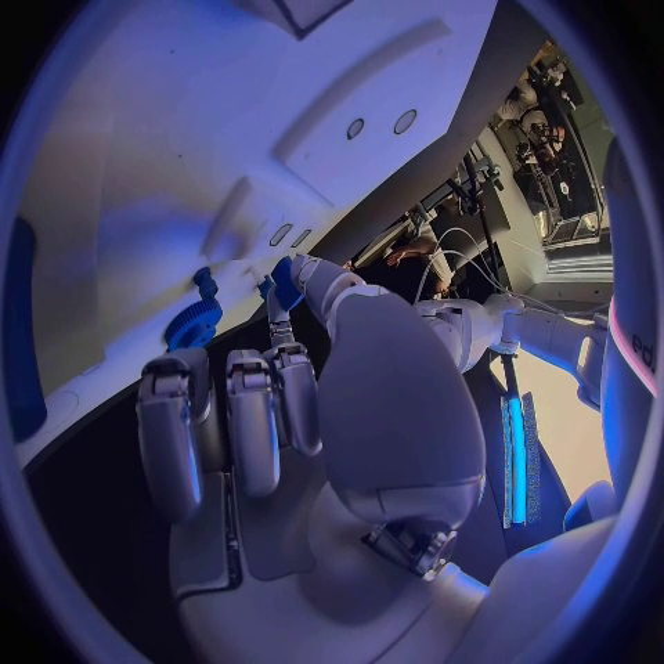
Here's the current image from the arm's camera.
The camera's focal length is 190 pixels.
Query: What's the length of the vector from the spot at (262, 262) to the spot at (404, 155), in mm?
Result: 168mm.
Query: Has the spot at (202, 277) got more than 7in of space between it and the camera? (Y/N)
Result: N.
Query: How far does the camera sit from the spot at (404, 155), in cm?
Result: 14.5cm.
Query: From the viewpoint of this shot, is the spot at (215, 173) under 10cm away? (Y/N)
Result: Y.
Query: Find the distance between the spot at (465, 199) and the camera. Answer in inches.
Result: 21.5in.
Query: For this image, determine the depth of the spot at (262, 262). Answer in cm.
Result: 17.4cm.
